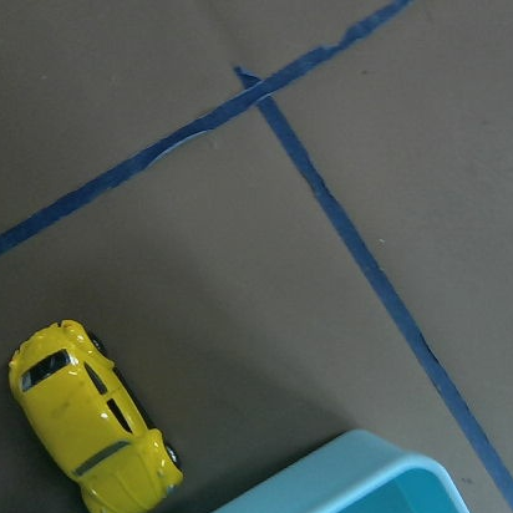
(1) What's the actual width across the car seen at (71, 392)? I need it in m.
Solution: 0.048 m.
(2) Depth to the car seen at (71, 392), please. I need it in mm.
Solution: 271 mm.
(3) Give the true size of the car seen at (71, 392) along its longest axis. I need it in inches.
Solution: 4.1 in.
